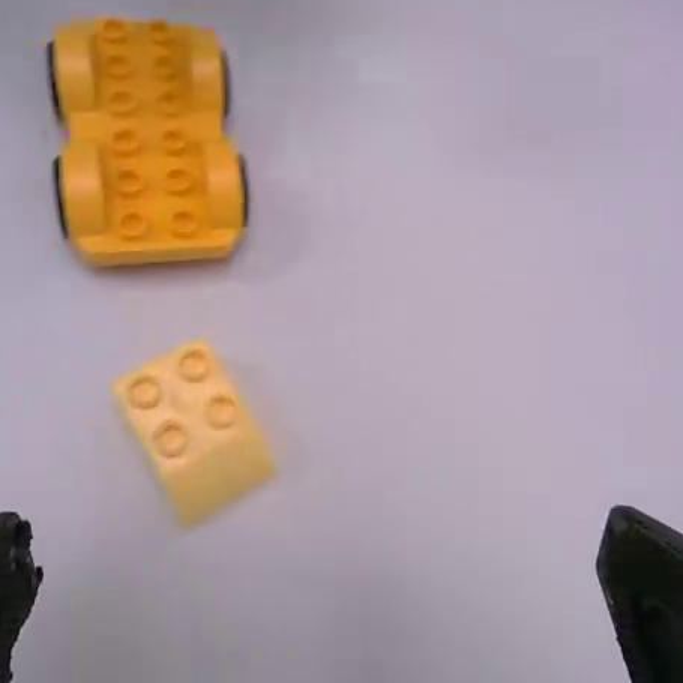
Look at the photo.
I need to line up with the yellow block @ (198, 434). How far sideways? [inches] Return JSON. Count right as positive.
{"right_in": -1.3}
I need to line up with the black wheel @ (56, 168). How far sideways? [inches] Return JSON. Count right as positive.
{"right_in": -3.2}
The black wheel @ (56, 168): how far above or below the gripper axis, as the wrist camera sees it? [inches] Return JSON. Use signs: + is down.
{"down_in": -1.5}
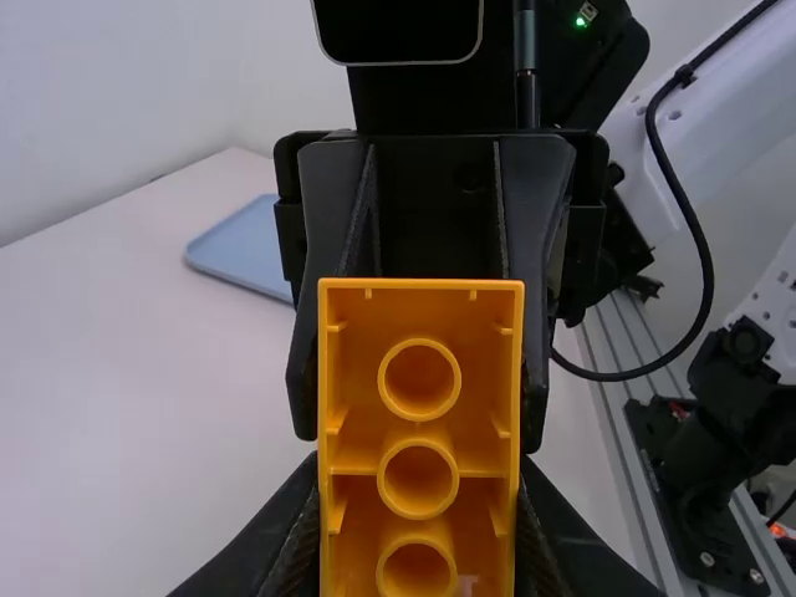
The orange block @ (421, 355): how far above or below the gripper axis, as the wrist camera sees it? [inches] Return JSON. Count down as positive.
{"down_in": -1.2}
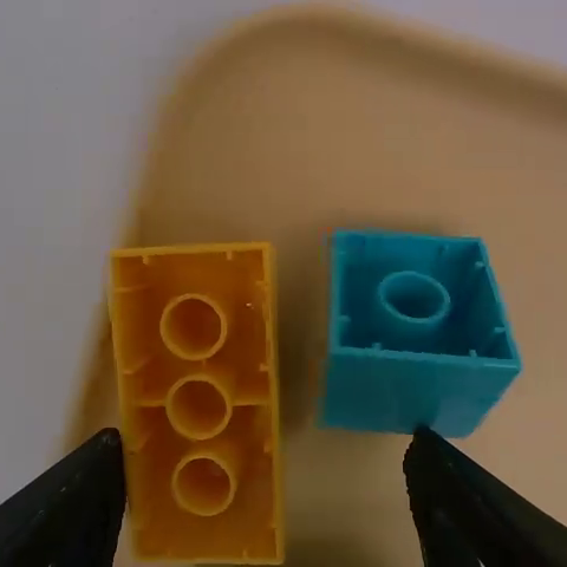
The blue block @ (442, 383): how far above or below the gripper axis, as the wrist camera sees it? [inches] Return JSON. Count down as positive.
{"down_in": -0.9}
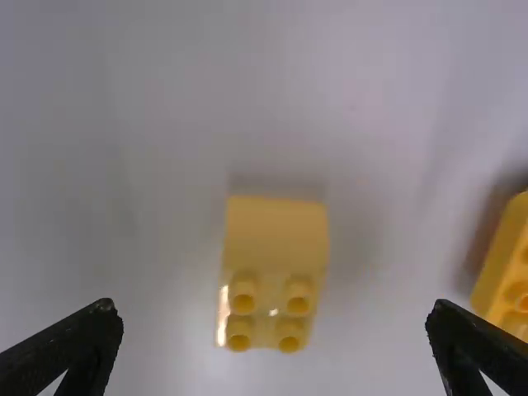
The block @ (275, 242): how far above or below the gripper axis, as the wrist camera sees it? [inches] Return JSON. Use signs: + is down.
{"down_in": -0.8}
